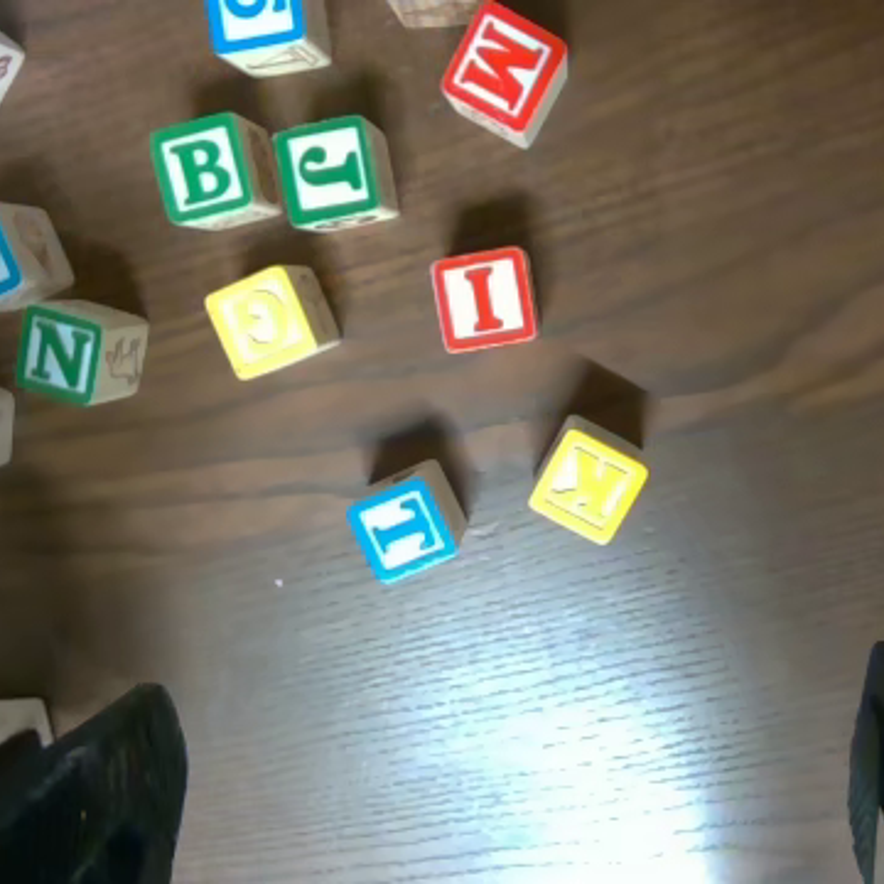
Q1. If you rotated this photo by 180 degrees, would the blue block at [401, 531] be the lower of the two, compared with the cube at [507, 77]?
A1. no

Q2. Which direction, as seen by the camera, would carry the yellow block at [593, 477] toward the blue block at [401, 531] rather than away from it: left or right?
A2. left

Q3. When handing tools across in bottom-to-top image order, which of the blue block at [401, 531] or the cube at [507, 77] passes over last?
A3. the cube

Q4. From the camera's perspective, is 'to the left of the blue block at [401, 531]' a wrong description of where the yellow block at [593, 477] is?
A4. yes

